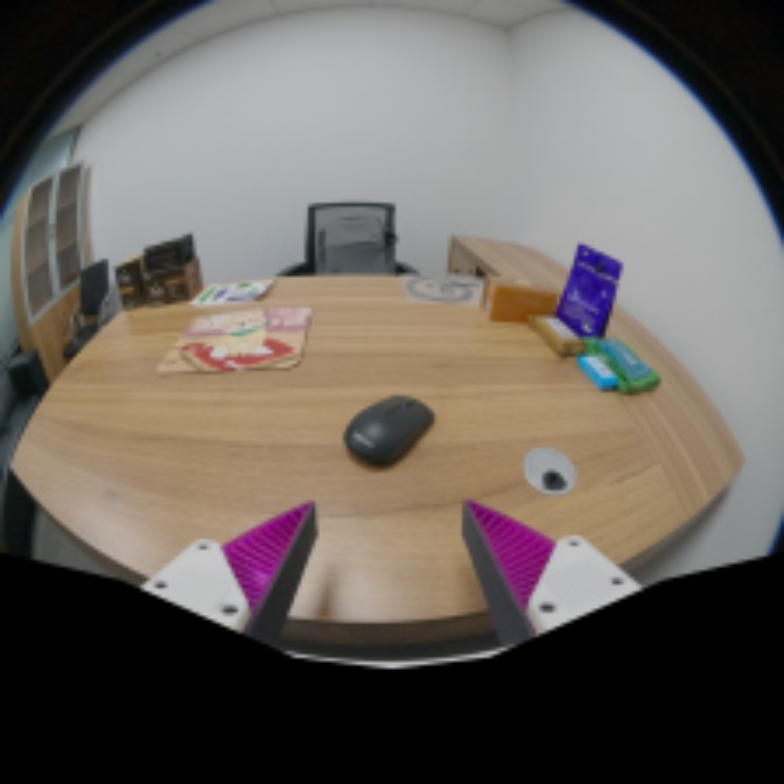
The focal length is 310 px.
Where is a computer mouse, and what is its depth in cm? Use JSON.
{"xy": [386, 432], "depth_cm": 29.4}
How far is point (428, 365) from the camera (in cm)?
44.1
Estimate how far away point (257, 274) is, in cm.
175.6
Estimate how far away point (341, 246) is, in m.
1.212
